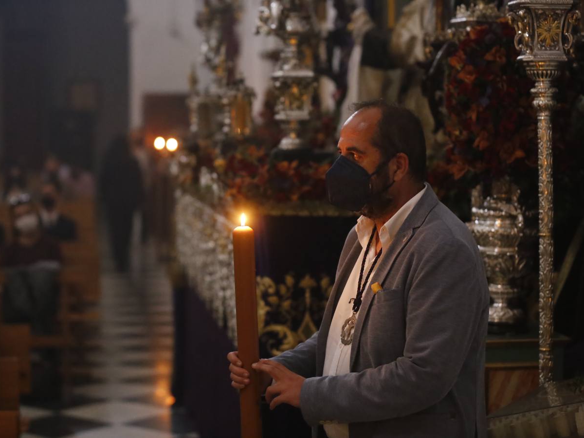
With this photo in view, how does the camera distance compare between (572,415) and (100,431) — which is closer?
(572,415)

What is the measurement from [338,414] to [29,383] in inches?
222

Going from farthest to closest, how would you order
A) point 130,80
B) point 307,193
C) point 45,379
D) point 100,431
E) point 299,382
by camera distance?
point 130,80
point 45,379
point 100,431
point 307,193
point 299,382

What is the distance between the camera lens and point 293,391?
13.0ft

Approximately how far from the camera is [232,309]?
807 cm

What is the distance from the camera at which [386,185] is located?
3.97 m

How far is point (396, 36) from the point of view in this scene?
30.4 ft

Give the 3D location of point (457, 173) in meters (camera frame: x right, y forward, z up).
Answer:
(0.60, 6.15, 0.16)

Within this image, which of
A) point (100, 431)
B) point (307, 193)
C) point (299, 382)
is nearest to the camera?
point (299, 382)

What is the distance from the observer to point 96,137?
130 ft

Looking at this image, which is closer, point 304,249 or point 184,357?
point 304,249

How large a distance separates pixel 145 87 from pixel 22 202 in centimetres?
2224

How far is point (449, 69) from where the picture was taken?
647 centimetres

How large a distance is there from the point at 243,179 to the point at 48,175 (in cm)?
2114

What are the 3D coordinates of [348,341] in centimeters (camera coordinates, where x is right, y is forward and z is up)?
(14, 410, -30)

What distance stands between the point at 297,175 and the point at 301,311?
596 millimetres

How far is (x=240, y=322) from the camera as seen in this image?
12.5 feet

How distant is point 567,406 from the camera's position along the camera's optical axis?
4772mm

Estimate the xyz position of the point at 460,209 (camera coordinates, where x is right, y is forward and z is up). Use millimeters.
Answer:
(717, 7206, 38)

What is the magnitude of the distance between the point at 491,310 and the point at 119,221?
1994 cm

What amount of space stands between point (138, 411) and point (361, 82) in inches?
148

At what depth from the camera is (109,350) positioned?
1574 centimetres

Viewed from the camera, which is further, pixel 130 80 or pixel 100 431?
pixel 130 80
